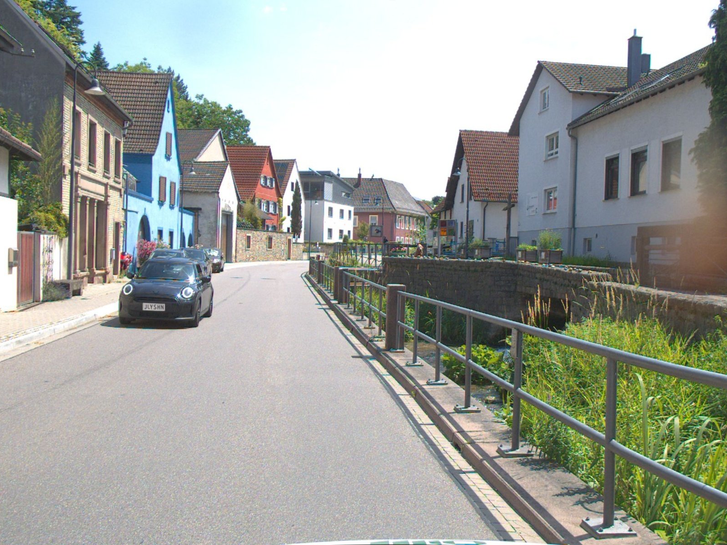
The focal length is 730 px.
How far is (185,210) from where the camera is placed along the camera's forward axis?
194ft

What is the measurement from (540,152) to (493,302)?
21957mm

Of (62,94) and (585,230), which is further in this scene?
(585,230)

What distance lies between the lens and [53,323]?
15033mm

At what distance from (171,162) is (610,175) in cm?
2780

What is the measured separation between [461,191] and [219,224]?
1953 centimetres

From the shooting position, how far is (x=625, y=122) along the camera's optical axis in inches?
1175

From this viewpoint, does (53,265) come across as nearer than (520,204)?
Yes

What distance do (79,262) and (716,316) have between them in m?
21.7

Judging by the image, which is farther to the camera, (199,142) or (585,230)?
(199,142)

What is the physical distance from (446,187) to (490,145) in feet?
30.6

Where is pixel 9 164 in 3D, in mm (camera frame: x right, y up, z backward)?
(-8719, 2546, -18418)

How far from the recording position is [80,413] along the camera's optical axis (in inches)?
295

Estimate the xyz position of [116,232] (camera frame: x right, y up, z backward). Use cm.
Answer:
(-1096, 170, -3294)

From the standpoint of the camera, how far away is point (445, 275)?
2138cm

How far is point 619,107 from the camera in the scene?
97.8ft

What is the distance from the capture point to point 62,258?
79.1 feet

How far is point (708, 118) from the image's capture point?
78.3ft

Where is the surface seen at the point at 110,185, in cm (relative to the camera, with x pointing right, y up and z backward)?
(-1045, 346, -3075)

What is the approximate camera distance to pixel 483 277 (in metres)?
20.0

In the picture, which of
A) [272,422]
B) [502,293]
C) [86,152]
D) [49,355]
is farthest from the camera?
[86,152]

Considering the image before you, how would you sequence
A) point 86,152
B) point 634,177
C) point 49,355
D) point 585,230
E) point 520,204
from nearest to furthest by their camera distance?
point 49,355
point 86,152
point 634,177
point 585,230
point 520,204

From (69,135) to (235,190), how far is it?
130 feet
